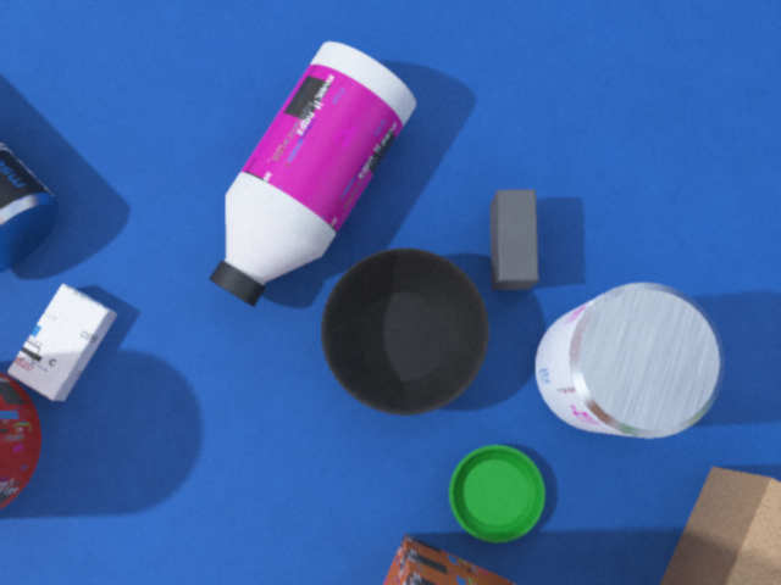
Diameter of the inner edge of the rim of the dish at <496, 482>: 50 millimeters
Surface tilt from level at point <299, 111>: 31 deg
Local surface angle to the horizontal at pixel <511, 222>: 0 deg
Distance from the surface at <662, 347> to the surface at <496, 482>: 145 millimeters
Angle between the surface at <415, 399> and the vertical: 32 deg
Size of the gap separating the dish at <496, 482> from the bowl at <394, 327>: 37 millimeters
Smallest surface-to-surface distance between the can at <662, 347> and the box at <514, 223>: 25 millimeters
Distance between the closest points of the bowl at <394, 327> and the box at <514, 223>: 14 millimeters
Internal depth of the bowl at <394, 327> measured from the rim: 40 millimeters
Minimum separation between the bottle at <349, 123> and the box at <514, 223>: 66 millimeters
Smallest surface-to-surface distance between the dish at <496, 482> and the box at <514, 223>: 91 millimeters
